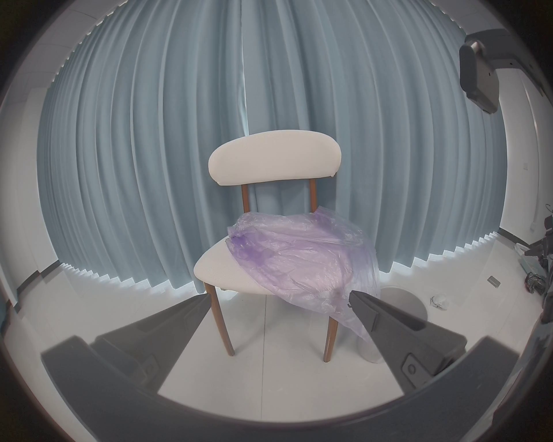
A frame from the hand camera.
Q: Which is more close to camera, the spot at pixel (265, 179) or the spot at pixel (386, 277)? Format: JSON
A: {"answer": "spot at pixel (265, 179)"}
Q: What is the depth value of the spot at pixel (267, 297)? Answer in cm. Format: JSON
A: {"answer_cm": 75.6}
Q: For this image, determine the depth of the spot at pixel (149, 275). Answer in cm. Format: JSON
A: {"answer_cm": 74.2}
